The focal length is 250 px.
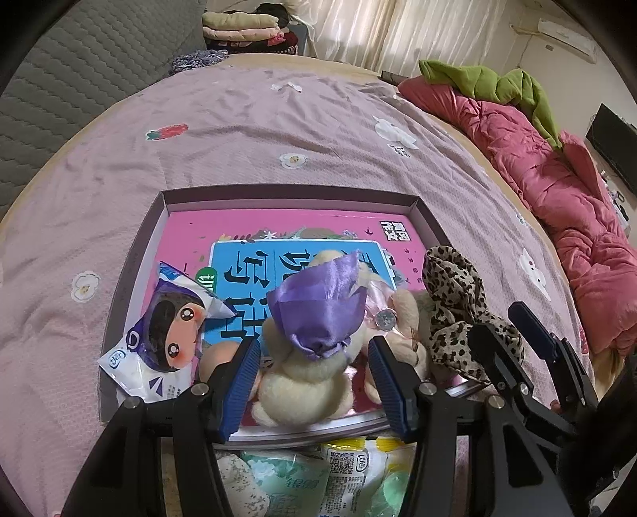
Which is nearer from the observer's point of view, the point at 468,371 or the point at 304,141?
the point at 468,371

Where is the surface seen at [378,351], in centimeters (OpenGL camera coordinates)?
(2.8, -3.3, -10.5)

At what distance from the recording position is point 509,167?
1.699ft

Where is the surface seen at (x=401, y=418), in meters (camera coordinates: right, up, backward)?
(0.029, -0.047, -0.068)

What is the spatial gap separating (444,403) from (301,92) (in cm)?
64.9

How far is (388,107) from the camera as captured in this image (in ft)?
1.72

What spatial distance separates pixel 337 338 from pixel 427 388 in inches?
1.71

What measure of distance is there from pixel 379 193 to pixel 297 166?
113 millimetres

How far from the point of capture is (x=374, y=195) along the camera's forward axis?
267 mm

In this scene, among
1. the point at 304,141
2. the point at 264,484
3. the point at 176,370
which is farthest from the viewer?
the point at 304,141

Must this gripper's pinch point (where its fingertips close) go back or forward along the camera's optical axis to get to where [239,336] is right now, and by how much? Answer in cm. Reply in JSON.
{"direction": "forward", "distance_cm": 4.0}

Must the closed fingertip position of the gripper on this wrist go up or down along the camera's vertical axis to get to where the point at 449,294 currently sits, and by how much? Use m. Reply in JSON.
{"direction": "up", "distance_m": 0.024}

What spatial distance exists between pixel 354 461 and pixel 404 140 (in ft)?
1.67

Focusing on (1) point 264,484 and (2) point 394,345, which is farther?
(2) point 394,345

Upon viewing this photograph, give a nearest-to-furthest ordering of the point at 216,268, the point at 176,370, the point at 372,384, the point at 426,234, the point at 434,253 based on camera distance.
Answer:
the point at 176,370, the point at 372,384, the point at 434,253, the point at 216,268, the point at 426,234

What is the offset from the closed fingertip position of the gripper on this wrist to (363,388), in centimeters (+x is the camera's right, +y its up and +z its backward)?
(3.4, -4.3, -2.7)

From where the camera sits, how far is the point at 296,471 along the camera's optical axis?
105 millimetres

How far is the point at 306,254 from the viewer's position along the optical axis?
22.6 cm

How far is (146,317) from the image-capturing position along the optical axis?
0.417ft

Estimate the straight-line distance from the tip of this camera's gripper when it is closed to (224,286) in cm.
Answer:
10.2

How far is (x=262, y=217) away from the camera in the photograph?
247 millimetres

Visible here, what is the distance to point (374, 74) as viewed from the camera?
98.8 cm

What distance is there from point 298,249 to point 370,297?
88 millimetres

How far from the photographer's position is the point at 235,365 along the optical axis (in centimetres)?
9.2

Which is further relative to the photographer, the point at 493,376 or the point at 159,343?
the point at 159,343

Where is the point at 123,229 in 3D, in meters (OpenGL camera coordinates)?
(-0.209, 0.053, -0.200)

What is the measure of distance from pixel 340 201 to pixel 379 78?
1.21 metres
